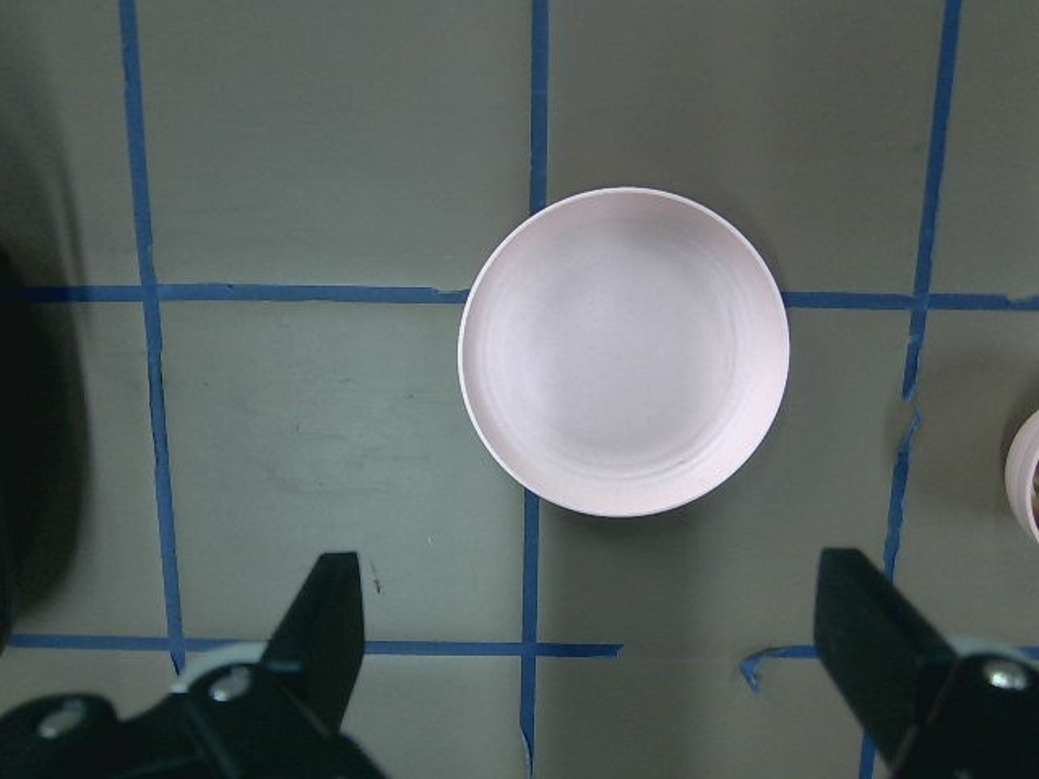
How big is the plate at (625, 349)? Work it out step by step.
Actual size ~ 19.5 cm
Edge pixels: (458, 352), (789, 352)
Size in the image = 789 - 458 = 331 px
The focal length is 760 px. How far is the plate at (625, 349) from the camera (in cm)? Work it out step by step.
Distance = focal length * actual size / size in the image = 760 * 19.5 / 331 = 44.8 cm
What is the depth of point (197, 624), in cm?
51.2
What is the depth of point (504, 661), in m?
0.517
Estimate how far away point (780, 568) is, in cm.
50.6
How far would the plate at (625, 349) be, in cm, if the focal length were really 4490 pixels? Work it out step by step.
Distance = focal length * actual size / size in the image = 4490 * 19.5 / 331 = 264.5 cm
